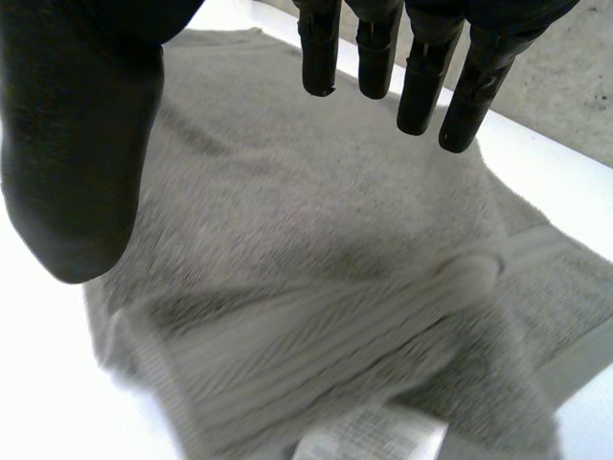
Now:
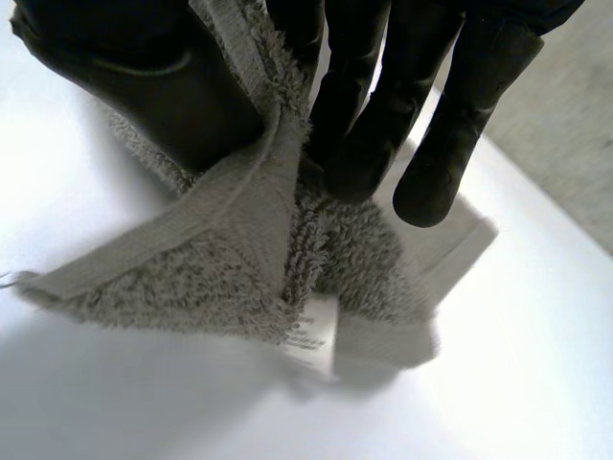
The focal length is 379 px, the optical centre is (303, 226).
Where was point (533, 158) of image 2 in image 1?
out of view
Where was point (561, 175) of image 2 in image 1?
out of view
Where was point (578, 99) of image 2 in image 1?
out of view
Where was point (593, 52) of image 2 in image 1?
out of view
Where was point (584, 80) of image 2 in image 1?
out of view
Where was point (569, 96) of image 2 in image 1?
out of view
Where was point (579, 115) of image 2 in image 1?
out of view
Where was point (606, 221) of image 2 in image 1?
out of view
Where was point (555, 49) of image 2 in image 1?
out of view
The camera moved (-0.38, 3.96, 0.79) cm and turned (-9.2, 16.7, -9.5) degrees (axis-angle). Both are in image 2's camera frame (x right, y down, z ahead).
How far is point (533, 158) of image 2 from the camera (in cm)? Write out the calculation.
In image 1: out of view, so can't triangulate
Depth by eye ≈ 59.7 cm
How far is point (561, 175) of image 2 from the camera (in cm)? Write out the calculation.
In image 1: out of view, so can't triangulate
Depth by eye ≈ 58.3 cm
